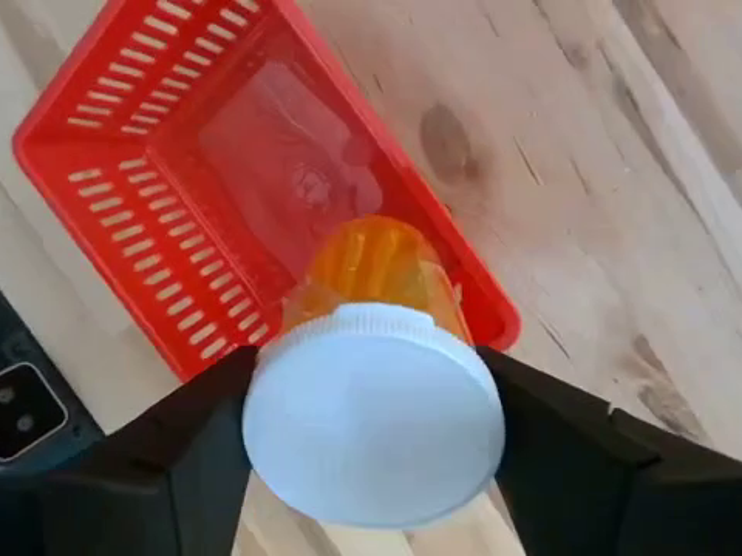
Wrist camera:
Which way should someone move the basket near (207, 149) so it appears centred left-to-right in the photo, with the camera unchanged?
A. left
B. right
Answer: B
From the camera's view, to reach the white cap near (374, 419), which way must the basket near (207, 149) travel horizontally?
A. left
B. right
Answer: B
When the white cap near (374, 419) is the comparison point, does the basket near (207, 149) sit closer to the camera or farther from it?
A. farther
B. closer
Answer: A
